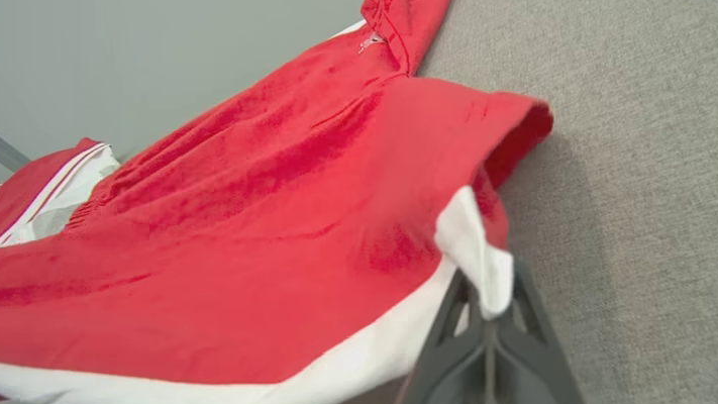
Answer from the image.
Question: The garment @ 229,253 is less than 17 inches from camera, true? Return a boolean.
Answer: true

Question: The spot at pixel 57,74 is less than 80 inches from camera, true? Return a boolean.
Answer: true

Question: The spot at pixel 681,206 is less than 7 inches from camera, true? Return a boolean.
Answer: true

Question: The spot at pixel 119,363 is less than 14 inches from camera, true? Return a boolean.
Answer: true

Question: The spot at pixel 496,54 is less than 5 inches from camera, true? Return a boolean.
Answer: false

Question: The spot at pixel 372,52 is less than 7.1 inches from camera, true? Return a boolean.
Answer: false

